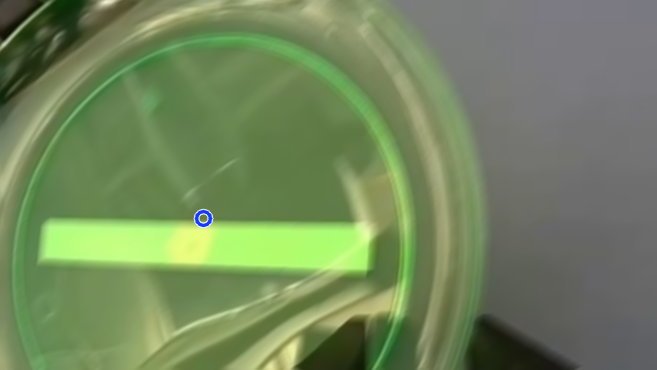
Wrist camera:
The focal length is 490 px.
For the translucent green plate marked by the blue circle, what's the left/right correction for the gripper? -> Roughly 5.6 cm left.
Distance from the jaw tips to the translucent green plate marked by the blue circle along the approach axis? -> I'd say 3.1 cm.
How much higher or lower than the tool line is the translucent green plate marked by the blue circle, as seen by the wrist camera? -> Just 1.8 cm up.
